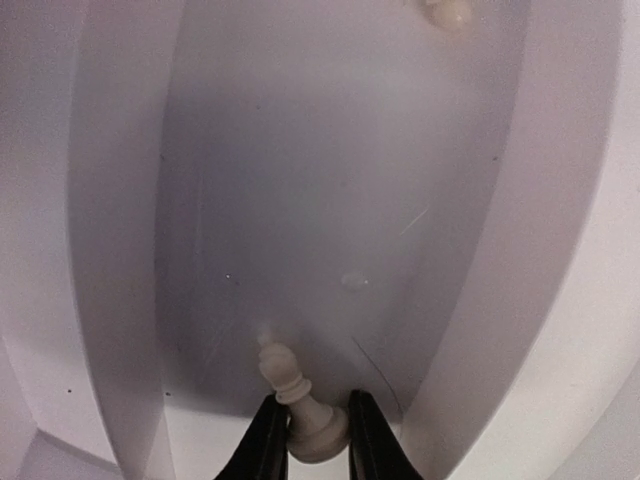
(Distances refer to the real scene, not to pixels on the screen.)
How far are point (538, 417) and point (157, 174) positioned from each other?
14.6cm

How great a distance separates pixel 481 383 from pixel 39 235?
14.0cm

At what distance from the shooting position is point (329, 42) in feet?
0.204

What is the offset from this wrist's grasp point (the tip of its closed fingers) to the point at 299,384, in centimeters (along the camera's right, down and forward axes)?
(-0.5, -1.1, -0.7)

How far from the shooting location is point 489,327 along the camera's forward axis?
8.2cm

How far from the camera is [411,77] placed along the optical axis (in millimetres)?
64

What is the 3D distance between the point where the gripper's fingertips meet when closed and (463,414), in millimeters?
48

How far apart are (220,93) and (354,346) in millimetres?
69

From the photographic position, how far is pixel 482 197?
2.82 inches

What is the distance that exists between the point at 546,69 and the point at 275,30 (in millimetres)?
62

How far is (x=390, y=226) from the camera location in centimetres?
7.5

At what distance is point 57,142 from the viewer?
68mm

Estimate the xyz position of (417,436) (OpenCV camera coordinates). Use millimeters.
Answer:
(33, 67, 97)

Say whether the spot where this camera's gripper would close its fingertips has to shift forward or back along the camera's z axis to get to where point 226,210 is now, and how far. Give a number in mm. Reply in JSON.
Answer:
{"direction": "back", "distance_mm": 19}

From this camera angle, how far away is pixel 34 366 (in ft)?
0.317

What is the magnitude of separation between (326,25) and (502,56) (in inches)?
1.55

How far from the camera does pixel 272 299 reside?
82mm

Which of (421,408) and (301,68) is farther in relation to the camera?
(421,408)

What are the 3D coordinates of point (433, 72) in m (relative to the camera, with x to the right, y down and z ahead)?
(0.024, -0.034, 0.063)

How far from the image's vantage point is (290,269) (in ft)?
0.258

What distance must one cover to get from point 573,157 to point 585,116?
0.037 ft

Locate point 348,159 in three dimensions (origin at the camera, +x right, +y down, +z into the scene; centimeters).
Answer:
(0.7, -1.6, 7.0)

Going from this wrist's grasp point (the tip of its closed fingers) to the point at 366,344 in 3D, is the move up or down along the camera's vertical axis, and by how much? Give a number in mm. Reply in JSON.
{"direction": "up", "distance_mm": 23}

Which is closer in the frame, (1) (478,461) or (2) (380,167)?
(2) (380,167)
